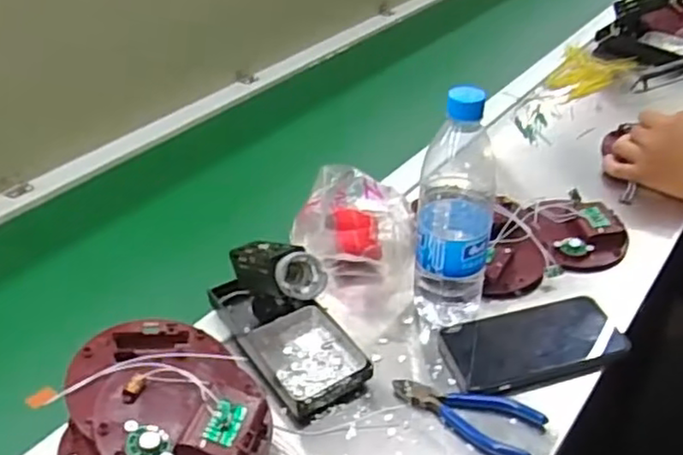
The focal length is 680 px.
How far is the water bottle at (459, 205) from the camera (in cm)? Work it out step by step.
Edge pixels: (468, 86), (442, 327)
Physical size ≈ 21.5 cm
Size in pixels = sqrt((468 - 442)^2 + (327 - 86)^2) = 242 px
Distance from the camera = focal length * physical size / size in pixels = 680 * 21.5 / 242 = 60.4 cm
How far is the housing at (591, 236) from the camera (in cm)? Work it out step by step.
Edge pixels: (534, 235), (628, 235)
Physical size ≈ 10.5 cm
Size in pixels = 628 - 534 = 94 px
Distance from the camera = focal length * physical size / size in pixels = 680 * 10.5 / 94 = 76.0 cm
